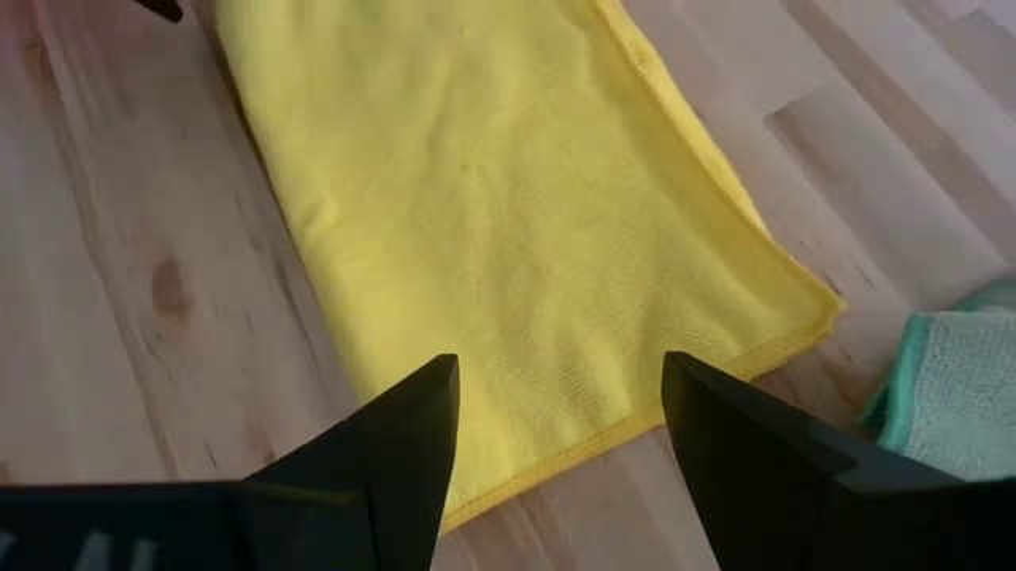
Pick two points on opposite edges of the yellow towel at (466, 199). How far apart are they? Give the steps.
True size ≈ 19.6 cm
Endpoints: (312, 277), (678, 94)
Size in the image = sqrt((678 - 312)^2 + (277 - 94)^2) = 409 px
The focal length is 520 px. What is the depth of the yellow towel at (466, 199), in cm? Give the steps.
Distance from the camera = focal length * true size / size in the image = 520 * 19.6 / 409 = 24.9 cm
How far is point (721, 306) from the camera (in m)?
0.22
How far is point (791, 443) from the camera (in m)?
0.07
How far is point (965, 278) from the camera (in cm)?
21.1
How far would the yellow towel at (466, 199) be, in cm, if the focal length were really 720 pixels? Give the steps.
Distance from the camera = focal length * true size / size in the image = 720 * 19.6 / 409 = 34.5 cm
